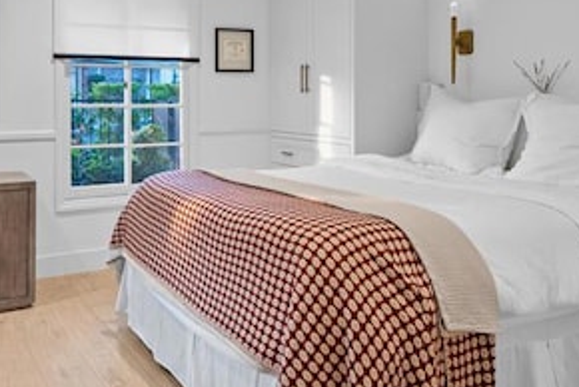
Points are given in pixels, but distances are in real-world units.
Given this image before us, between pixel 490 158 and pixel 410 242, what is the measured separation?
5.43 ft

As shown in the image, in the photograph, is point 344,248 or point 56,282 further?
point 56,282

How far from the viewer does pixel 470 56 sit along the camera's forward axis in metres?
4.10

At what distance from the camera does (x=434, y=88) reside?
4218 millimetres

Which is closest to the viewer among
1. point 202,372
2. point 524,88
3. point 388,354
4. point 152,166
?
point 388,354

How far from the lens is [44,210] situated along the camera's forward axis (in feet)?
13.0

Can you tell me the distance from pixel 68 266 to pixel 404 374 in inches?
114

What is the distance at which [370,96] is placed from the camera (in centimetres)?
417

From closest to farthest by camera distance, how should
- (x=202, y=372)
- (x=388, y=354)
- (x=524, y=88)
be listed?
1. (x=388, y=354)
2. (x=202, y=372)
3. (x=524, y=88)

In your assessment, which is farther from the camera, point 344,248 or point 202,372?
point 202,372

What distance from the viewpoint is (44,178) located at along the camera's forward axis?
3.94 m

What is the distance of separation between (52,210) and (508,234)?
2.90m

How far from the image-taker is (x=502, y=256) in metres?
2.21

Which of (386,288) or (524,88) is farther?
(524,88)

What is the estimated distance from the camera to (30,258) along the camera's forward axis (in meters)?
3.47

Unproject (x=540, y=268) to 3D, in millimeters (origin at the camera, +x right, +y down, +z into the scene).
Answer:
(817, 233, 2277)

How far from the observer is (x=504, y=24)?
3870 millimetres

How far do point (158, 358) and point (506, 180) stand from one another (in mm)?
1813

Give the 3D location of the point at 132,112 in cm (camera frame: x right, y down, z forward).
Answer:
(-115, -59, 432)

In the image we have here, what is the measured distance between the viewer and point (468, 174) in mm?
3387

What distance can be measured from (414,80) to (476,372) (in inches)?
104

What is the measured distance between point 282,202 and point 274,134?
2571 millimetres

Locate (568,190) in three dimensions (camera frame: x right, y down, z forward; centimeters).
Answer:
(114, -3, 282)
